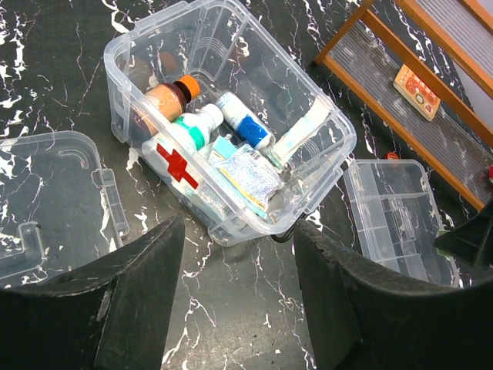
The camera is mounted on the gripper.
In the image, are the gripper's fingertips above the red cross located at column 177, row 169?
no
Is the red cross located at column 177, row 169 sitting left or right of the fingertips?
left
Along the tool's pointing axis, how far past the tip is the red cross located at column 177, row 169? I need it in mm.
125
